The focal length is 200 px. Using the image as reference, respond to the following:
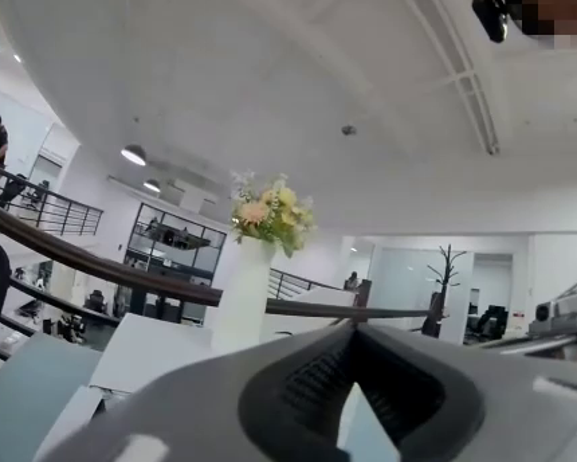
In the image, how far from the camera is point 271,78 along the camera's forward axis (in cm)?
245.1

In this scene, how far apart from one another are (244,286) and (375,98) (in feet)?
9.348

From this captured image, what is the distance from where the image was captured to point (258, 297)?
0.394m

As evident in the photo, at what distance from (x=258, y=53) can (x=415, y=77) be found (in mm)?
1941

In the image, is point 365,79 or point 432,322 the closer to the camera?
point 432,322

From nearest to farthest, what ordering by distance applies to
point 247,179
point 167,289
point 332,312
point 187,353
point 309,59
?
point 187,353 < point 247,179 < point 167,289 < point 332,312 < point 309,59

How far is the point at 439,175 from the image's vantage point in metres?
2.552

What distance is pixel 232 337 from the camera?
0.371 metres

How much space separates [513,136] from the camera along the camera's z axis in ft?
4.807

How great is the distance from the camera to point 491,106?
129.8cm

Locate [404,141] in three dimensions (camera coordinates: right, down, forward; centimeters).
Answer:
(173.6, -143.0, 263.6)

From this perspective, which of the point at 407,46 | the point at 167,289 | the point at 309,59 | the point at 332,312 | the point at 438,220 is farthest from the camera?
the point at 438,220

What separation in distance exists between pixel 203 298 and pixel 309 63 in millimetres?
2670

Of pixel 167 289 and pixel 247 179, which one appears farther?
pixel 167 289

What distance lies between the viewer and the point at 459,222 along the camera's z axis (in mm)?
2151

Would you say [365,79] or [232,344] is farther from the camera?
[365,79]

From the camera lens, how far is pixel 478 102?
137.4 centimetres

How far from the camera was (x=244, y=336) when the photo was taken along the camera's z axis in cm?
37.6

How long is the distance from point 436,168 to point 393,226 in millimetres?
1233

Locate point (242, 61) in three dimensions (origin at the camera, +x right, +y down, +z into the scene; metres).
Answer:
(-0.740, -2.186, 2.277)

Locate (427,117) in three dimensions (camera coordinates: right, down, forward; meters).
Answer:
(1.808, -1.607, 2.110)

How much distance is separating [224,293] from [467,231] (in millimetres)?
2984

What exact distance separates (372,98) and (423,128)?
910 mm
